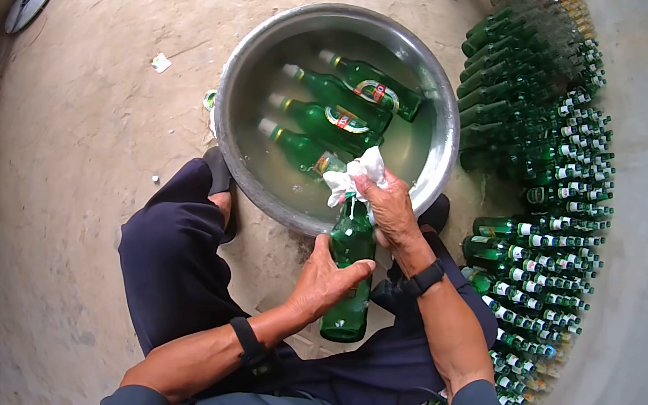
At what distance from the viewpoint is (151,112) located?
699mm

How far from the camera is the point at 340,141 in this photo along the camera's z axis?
0.536 meters

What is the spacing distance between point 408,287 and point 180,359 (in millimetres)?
306

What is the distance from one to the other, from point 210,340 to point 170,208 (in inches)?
6.62

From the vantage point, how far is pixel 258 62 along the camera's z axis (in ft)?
1.603

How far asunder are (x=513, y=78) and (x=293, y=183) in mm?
861

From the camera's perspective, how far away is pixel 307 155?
53.6 cm

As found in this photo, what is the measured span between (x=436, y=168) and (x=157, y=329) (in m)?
0.537

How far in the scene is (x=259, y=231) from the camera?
2.483ft

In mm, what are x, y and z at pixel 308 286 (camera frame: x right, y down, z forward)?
(-18, 106, 351)

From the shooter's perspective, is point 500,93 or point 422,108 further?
point 500,93

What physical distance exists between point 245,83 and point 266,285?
1.712 ft

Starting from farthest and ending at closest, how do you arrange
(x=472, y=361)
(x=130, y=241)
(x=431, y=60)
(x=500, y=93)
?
(x=500, y=93), (x=431, y=60), (x=472, y=361), (x=130, y=241)

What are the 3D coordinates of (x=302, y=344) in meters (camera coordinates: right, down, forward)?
(-0.056, 0.420, 0.770)

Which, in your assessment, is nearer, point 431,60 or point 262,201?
point 262,201

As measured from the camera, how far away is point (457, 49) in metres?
0.903

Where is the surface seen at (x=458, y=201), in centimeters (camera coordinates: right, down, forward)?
(44.3, -0.1, 87.5)

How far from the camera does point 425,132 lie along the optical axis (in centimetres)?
57.3

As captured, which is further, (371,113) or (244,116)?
(371,113)

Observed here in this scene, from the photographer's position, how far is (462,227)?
884mm

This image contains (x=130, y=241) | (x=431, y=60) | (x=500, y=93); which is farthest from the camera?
(x=500, y=93)

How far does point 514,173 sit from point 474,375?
0.904 metres

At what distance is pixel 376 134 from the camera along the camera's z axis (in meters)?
0.537
